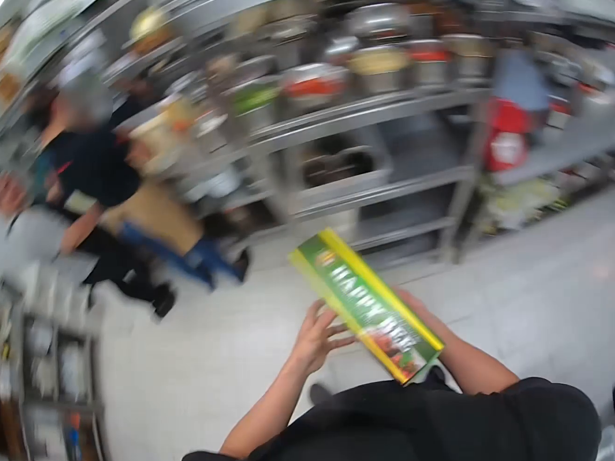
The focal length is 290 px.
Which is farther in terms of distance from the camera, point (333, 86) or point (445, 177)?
point (445, 177)

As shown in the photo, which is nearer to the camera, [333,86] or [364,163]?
[333,86]

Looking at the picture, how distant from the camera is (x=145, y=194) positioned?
1.121m

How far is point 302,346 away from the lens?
1.576 feet

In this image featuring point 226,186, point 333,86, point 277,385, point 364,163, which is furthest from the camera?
point 226,186

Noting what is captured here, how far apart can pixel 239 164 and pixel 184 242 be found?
1.585ft

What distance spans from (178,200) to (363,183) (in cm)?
92.3

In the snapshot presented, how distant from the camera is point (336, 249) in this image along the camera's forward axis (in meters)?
0.553

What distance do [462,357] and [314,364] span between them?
10.68 inches

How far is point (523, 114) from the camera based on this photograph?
25.88 inches

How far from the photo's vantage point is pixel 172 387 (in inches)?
61.39

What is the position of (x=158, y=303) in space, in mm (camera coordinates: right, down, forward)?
(-1092, 548, 1840)

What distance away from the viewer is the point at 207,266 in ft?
5.955

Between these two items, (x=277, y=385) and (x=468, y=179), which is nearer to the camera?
(x=277, y=385)

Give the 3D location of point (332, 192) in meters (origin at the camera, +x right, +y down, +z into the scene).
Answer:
(0.071, -0.109, 0.814)

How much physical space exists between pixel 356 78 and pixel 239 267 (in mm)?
1535

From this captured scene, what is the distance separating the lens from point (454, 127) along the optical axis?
859mm

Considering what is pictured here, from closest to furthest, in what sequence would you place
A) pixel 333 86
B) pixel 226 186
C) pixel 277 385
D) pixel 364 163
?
pixel 277 385, pixel 333 86, pixel 364 163, pixel 226 186

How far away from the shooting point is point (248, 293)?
5.982 feet

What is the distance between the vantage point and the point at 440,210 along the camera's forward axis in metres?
1.071

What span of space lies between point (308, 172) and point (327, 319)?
46.8 cm

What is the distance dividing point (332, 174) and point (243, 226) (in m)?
1.178

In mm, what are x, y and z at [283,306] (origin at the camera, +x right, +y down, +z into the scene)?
(-162, 501, 1841)
